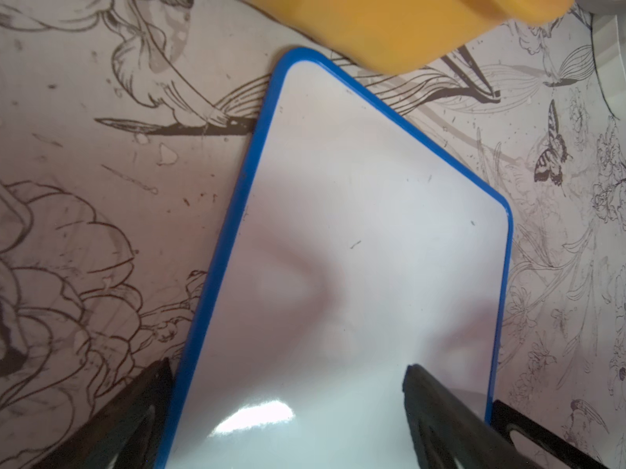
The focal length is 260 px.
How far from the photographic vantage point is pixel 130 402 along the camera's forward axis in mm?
70

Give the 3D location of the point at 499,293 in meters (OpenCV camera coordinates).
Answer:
(0.138, 0.041, 0.212)

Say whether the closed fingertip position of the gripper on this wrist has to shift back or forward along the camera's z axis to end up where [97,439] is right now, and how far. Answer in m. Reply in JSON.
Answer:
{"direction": "back", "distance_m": 0.038}

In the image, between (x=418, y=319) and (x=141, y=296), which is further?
(x=418, y=319)

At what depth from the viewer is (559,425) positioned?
0.847ft

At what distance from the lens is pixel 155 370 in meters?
0.084

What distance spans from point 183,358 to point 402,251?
0.400 ft

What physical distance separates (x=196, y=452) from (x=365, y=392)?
0.273ft

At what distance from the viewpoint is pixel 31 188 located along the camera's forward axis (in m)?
0.073

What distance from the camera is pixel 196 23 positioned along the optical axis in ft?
0.327

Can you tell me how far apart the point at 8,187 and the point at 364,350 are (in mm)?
154

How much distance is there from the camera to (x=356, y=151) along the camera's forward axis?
0.462ft

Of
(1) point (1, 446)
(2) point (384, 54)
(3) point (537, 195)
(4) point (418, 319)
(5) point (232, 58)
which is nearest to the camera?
(1) point (1, 446)

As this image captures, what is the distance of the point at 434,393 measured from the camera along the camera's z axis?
82 millimetres

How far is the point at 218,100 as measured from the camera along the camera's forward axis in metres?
0.104

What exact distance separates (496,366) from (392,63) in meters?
0.207

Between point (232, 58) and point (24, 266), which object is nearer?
point (24, 266)

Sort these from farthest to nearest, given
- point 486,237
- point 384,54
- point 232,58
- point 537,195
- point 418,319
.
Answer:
point 537,195
point 486,237
point 418,319
point 384,54
point 232,58

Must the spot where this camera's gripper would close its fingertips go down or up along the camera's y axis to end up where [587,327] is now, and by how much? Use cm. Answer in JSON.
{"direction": "down", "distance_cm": 4.0}

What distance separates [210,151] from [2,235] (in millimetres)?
67

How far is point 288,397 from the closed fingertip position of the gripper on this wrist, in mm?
29

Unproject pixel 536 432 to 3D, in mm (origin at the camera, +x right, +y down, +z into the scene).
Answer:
(143, 119, 187)

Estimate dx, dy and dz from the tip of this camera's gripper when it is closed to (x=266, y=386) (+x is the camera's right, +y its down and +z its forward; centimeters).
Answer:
(-1.2, 1.2, 1.7)

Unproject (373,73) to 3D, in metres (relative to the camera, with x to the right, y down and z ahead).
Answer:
(0.033, -0.085, 0.150)

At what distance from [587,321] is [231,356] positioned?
1.229 ft

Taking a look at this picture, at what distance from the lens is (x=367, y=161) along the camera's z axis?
14.5 cm

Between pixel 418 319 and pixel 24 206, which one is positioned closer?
pixel 24 206
